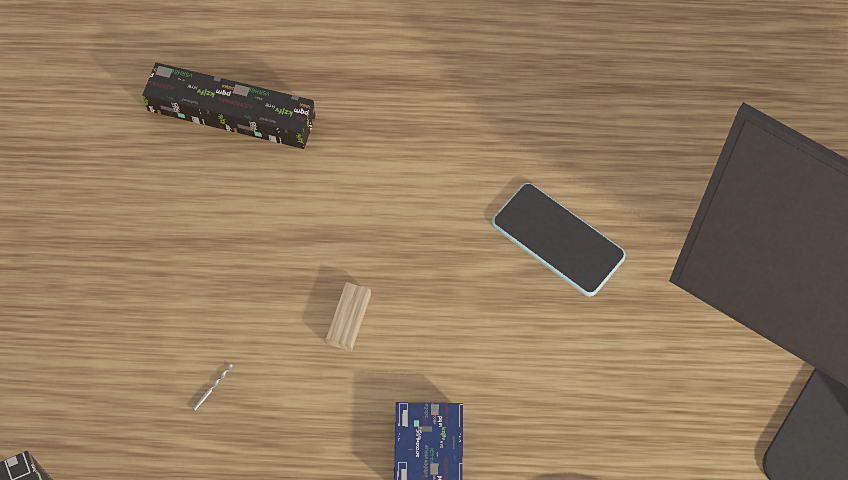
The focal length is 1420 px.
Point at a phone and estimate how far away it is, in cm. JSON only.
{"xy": [558, 239], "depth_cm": 158.7}
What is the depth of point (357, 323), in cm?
153.3
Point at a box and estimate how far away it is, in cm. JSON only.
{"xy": [229, 105], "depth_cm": 162.2}
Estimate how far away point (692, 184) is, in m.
1.62
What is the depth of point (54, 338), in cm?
154.5
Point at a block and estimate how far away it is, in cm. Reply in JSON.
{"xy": [348, 316], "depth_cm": 153.7}
